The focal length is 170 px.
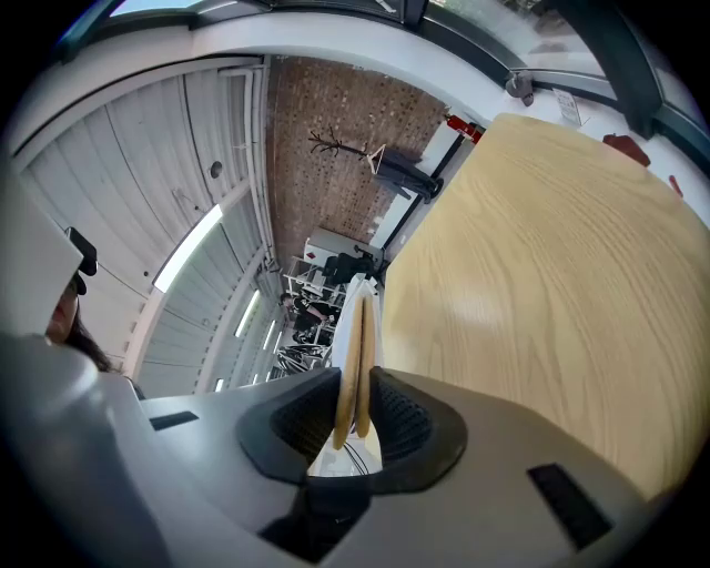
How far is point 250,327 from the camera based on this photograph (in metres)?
4.575

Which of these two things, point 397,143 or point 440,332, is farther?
point 397,143

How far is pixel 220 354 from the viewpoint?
10.147ft

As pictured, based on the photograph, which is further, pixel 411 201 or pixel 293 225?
pixel 293 225

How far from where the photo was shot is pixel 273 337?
16.324ft

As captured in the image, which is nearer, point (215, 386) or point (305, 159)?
point (305, 159)

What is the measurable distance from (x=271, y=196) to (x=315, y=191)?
3.179 ft

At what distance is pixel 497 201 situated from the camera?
201 millimetres

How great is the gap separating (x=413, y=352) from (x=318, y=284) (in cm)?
404.0

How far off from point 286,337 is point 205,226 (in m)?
4.290

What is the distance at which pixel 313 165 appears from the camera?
221.5 cm

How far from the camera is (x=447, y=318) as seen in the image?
258 millimetres

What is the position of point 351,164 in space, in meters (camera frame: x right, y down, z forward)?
(-0.074, -1.780, 2.134)

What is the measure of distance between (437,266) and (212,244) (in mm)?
3191

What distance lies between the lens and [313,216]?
3.105 metres

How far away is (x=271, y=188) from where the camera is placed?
8.662 feet

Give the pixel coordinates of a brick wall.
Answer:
[333,121]

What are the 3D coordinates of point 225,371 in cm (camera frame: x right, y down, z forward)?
(-341.2, 221.8, 345.8)
